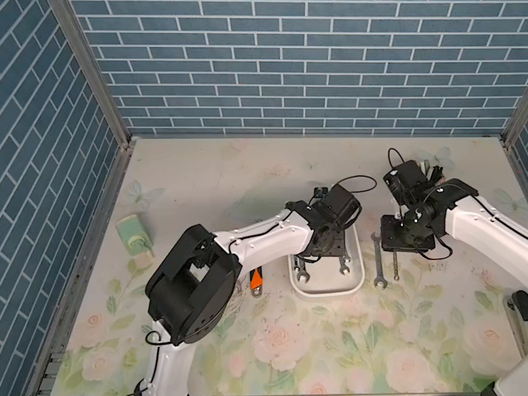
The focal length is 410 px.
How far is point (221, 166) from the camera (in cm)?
116.5
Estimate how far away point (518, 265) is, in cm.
51.4
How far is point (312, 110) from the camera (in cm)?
119.0
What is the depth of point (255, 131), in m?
1.267
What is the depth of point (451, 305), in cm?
90.4
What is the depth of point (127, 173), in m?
1.151
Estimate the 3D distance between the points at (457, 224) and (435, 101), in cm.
66.1
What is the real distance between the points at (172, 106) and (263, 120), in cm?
26.7
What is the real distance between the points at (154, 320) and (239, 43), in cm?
71.0
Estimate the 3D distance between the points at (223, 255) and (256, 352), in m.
0.423
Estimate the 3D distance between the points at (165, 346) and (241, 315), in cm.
35.3
